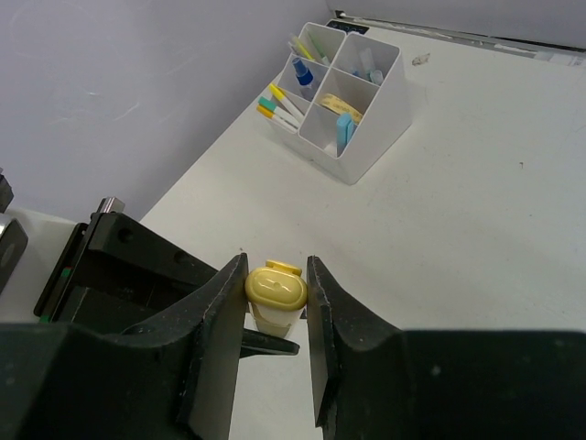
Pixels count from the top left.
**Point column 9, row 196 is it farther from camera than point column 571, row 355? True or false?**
True

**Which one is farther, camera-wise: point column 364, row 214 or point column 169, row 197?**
That's point column 169, row 197.

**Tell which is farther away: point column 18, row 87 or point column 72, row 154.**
The more distant is point column 72, row 154.

